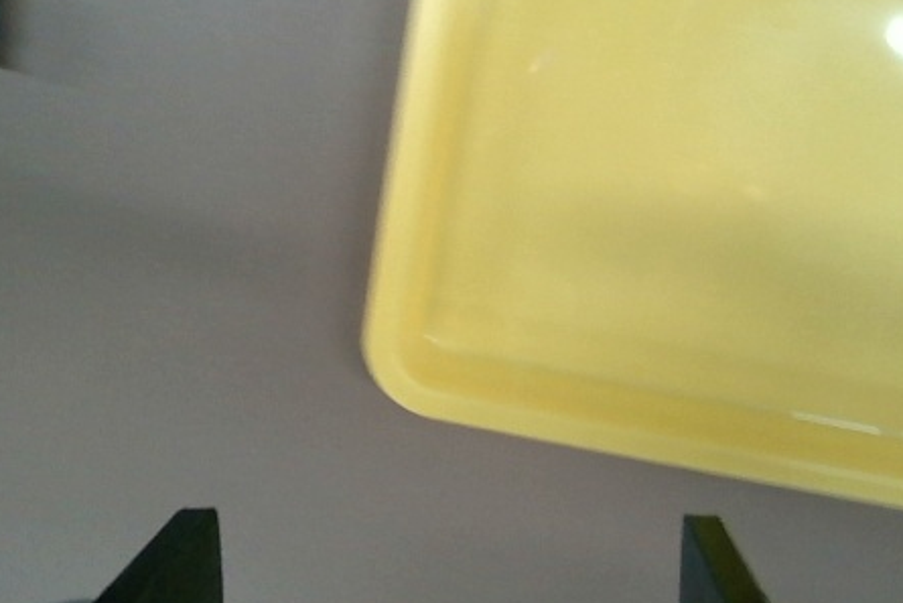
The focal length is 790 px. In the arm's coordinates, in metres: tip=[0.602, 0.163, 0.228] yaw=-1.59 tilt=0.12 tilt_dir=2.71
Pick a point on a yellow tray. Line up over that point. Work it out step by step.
Yellow tray: at (770, 191)
Where the gripper would land: (505, 264)
Error right in the image ≈ 0.124 m
Error up in the image ≈ 0.035 m
Image right, in the arm's axes = (cos(yaw), sin(yaw)) = (cos(-1.59), sin(-1.59)) = (-0.019, -1.000)
Image up, in the arm's axes = (-sin(yaw), cos(yaw)) = (1.000, -0.019)
Move = error right * image right + error up * image up = 0.124 * (-0.019, -1.000) + 0.035 * (1.000, -0.019) = (0.033, -0.125) m
New position = tip + move = (0.602, 0.163) + (0.033, -0.125) = (0.635, 0.038) m
Distance to move = sqrt(0.033^2 + (-0.125)^2) = 0.129 m
Lined up to begin with (within 0.02 m)? 0.129 >= 0.02, so no
